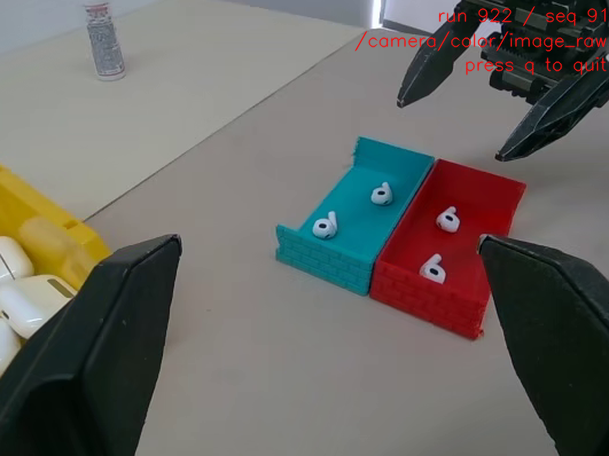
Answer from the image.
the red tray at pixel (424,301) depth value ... 27.9 centimeters
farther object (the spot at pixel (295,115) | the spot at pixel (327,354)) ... the spot at pixel (295,115)
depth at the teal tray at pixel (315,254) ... 30.3 centimeters
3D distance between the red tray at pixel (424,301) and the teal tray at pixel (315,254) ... 7.6 centimeters
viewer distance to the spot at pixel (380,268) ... 28.3 centimeters
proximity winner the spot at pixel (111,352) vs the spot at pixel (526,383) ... the spot at pixel (111,352)
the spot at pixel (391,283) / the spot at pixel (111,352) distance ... 23.6 centimeters
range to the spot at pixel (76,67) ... 61.8 centimeters
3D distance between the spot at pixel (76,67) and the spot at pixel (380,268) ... 56.0 centimeters
